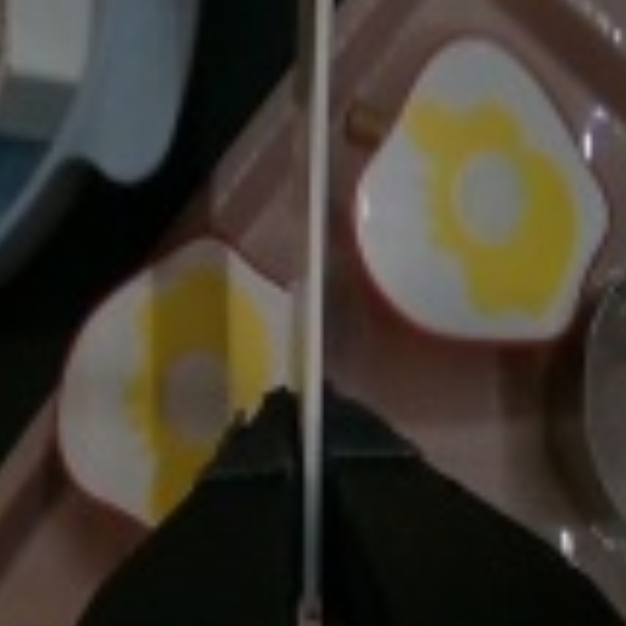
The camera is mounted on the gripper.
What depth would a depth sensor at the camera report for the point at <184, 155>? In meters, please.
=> 0.253 m
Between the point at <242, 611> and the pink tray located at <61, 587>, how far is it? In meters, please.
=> 0.164 m
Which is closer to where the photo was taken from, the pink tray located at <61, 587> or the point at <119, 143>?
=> the point at <119, 143>
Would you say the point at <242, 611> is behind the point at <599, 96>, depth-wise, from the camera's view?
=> no
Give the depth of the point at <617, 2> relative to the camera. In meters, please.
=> 0.243 m
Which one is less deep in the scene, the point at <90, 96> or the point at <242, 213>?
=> the point at <90, 96>
